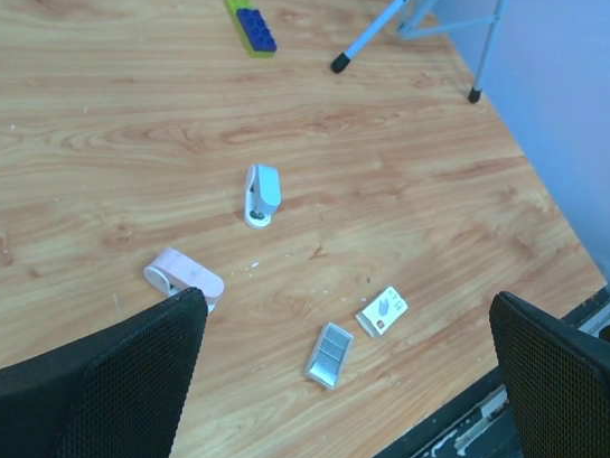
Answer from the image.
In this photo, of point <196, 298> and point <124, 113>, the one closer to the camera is point <196, 298>.
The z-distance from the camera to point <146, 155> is 49 cm.
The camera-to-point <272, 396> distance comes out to 43 cm.
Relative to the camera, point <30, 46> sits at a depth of 49 cm.
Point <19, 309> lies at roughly 38 cm from the camera.
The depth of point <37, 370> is 9 cm.
